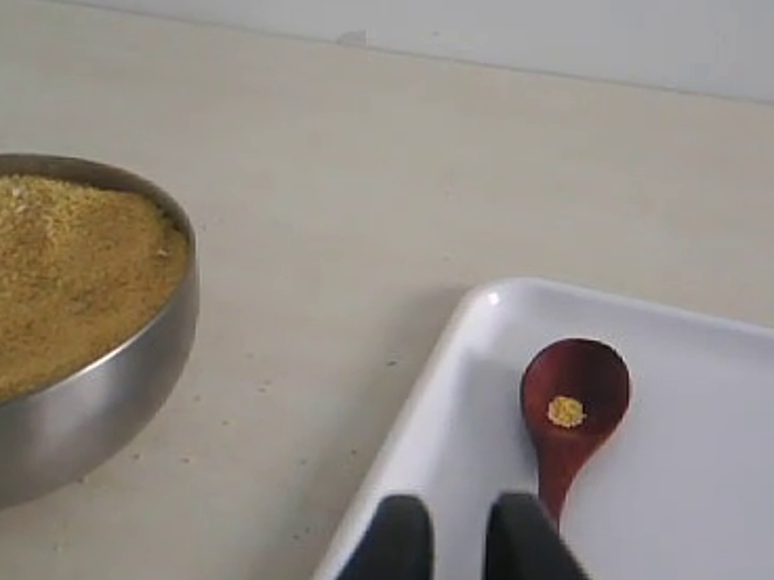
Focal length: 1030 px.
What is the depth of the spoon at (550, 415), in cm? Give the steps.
Physical size ≈ 3.6 cm
Edge pixels: (520, 397), (599, 445)
Size in the image = √((599 − 520)² + (445 − 397)²) = 92 px
Distance = focal length × physical size ÷ size in the image = 1030 × 3.6 ÷ 92 = 40.3 cm
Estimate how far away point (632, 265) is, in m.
0.49
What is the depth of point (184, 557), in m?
0.34
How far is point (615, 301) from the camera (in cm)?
45.4
